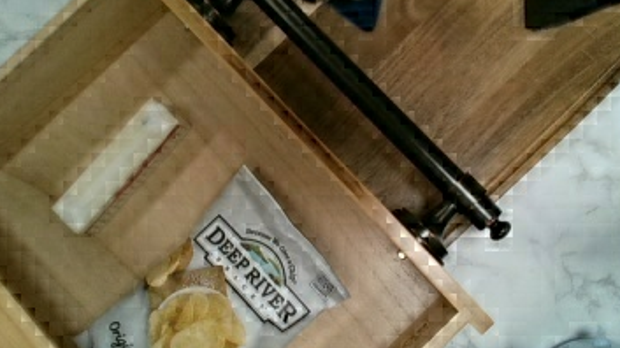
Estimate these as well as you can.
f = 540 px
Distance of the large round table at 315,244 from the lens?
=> I can't answer that: there isn't a large round table in the photo.
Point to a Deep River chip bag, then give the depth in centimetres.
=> 229,294, 39.7 cm
